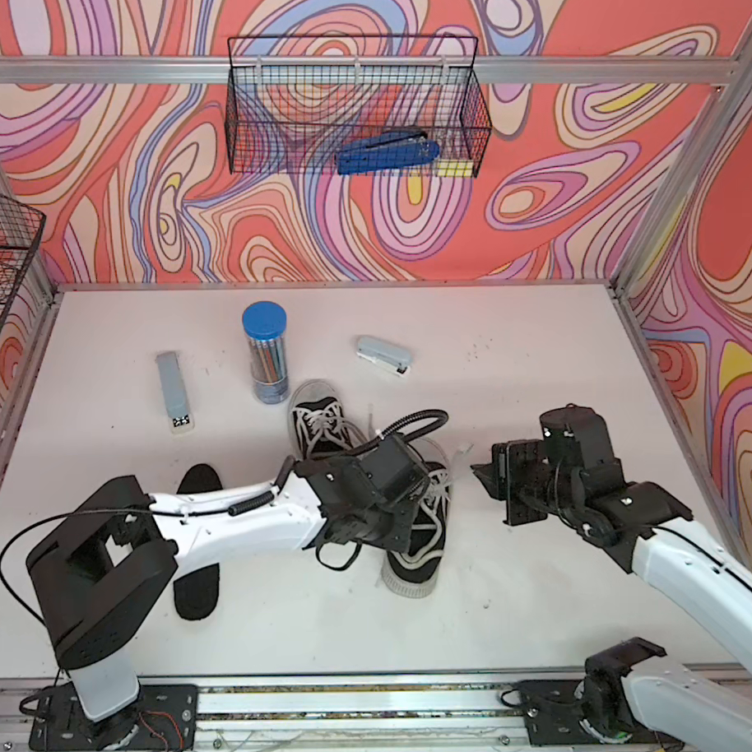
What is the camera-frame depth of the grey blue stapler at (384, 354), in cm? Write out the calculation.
True span ≈ 11.4 cm
Opposite edges: (356, 340), (412, 369)
Span in the image = √((412 - 356)² + (369 - 340)²) = 63 px
Focal length ≈ 600 px
Depth = focal length · true span / span in the image = 600 · 11.4 / 63 = 108.6 cm
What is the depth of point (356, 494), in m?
0.658
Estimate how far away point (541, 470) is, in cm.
71.3
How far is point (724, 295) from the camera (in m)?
0.960
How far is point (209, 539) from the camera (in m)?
0.491
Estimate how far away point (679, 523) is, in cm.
56.1
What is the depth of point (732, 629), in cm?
48.5
